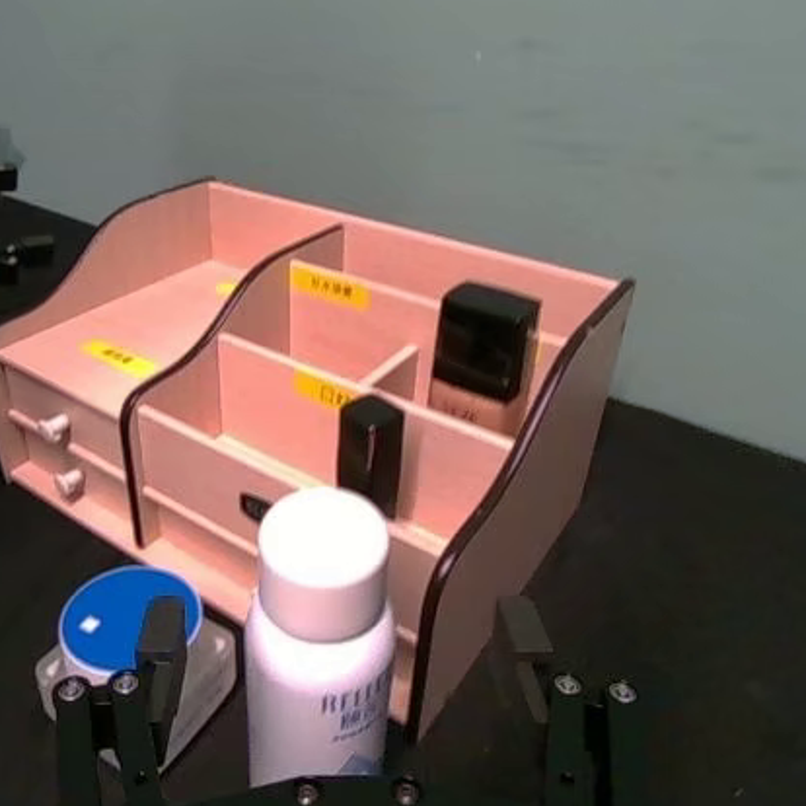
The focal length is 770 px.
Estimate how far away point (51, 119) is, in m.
0.81
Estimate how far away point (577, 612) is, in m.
0.36
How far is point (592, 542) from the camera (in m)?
0.41
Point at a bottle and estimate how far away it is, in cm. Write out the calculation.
Location: (320, 629)
Edge pixels: (246, 636), (394, 636)
Apparent size = 394 - 246 = 148 px
True size ≈ 4.1 cm
Depth = focal length * true size / apparent size = 770 * 4.1 / 148 = 21.3 cm
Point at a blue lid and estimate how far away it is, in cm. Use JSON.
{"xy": [100, 622], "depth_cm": 28.8}
